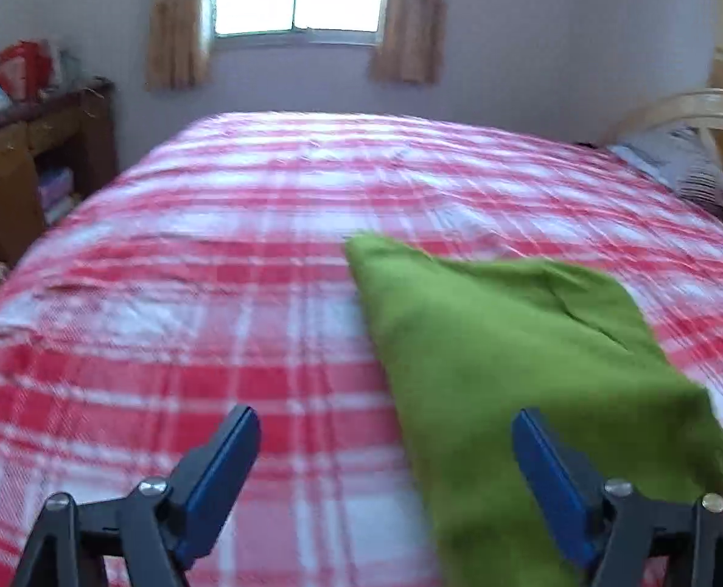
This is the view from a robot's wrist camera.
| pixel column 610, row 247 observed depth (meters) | 0.459 |
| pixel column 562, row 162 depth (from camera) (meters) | 0.928 |
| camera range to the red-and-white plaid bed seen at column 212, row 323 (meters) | 0.268 |
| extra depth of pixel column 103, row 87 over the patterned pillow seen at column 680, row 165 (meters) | 0.538 |
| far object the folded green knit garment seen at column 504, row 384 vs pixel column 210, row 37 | pixel column 210, row 37 |
